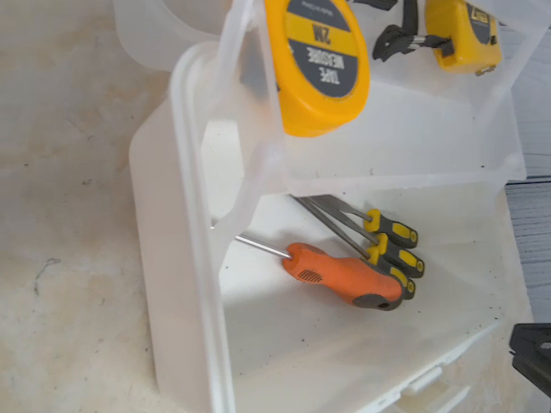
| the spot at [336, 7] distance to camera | 6.2 inches |
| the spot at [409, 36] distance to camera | 8.9 inches |
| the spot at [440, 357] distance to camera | 9.5 inches |
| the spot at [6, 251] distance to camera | 5.7 inches |
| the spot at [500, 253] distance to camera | 20.5 inches |
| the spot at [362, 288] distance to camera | 10.3 inches |
